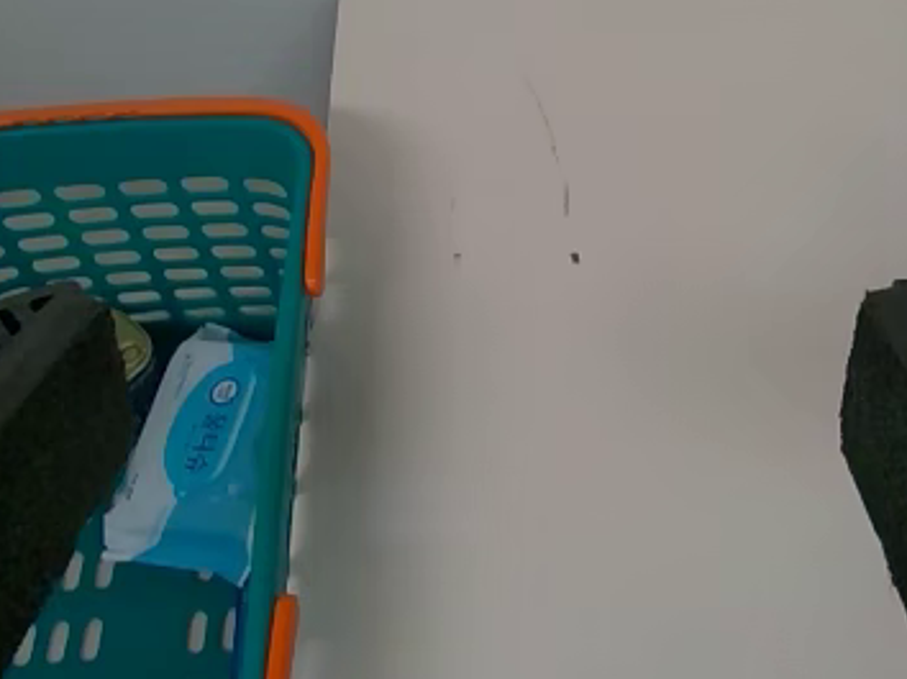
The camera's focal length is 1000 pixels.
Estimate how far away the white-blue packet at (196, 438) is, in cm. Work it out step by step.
Actual span ≈ 13.3 cm
Opposite edges: (171, 568), (218, 329)
Span in the image = sqrt((218 - 171)^2 + (568 - 329)^2) = 244 px
Distance = focal length * actual span / span in the image = 1000 * 13.3 / 244 = 54.5 cm
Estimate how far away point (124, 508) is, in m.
0.521
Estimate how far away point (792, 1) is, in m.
0.587
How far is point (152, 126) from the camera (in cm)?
49.4
